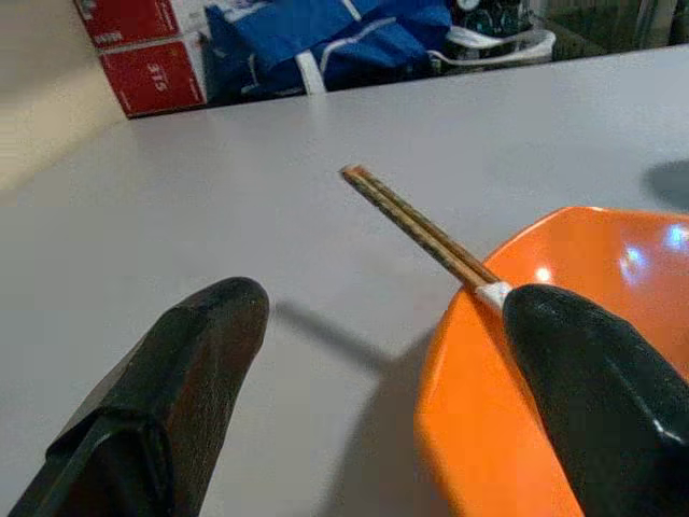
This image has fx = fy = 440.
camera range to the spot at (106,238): 0.392m
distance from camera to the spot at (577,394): 0.073m
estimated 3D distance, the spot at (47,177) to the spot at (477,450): 0.623m
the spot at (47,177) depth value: 0.559m
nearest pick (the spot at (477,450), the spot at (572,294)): the spot at (572,294)
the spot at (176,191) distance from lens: 0.453m
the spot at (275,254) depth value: 0.328m
